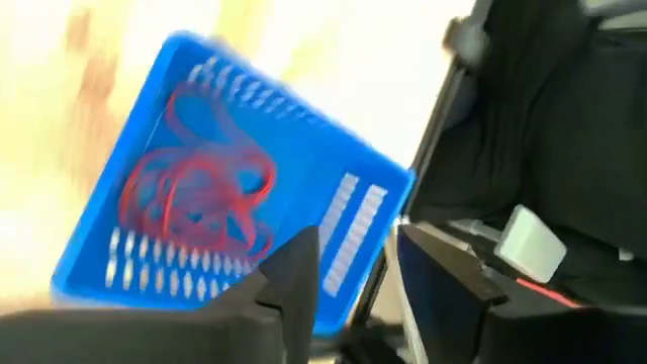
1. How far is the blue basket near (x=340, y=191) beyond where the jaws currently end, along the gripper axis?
Approximately 5.0 in.
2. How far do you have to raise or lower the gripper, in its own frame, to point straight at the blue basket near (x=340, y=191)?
Down by 1.2 in.
